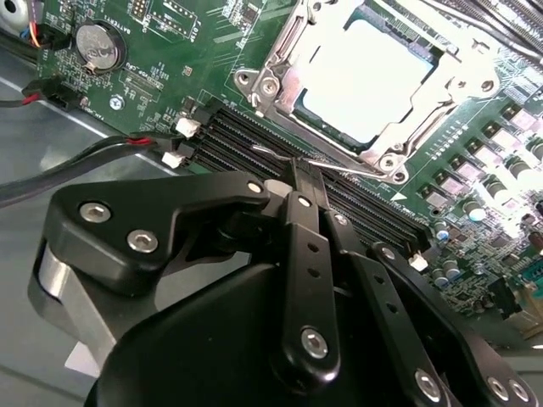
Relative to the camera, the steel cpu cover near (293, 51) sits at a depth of 14 centimetres.
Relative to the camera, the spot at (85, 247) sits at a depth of 7 centimetres.
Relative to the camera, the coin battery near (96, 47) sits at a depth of 16 centimetres.
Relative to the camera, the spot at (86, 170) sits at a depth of 13 centimetres.
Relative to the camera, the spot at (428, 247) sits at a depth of 18 centimetres.
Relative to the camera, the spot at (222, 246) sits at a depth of 11 centimetres.
